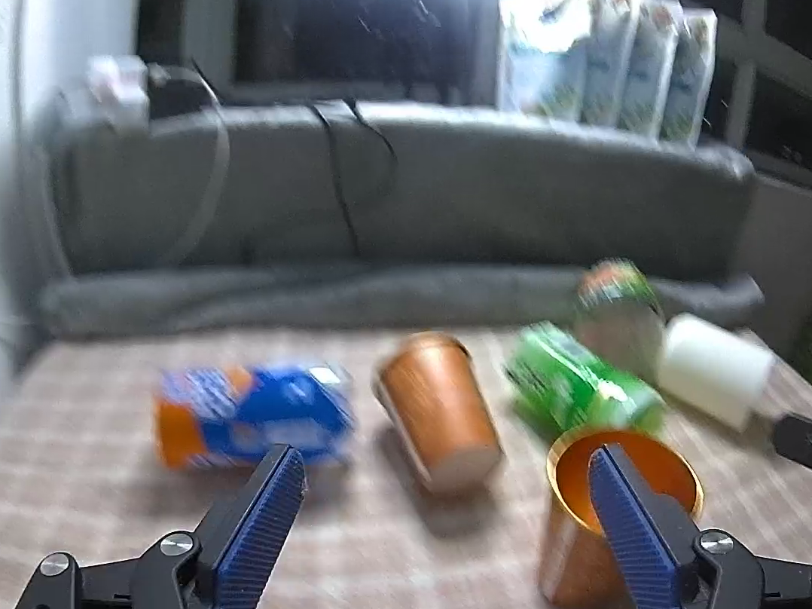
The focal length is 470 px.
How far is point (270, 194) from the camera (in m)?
0.405
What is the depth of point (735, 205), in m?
0.499
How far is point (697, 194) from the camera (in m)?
0.484
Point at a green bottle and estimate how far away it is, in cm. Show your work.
Pixel: (566, 389)
Endpoints: (558, 431), (603, 361)
Size in the image = √((603 − 558)² + (431 − 361)²) = 83 px
Actual size ≈ 5.8 cm
Depth = focal length × actual size / size in the image = 470 × 5.8 / 83 = 32.8 cm
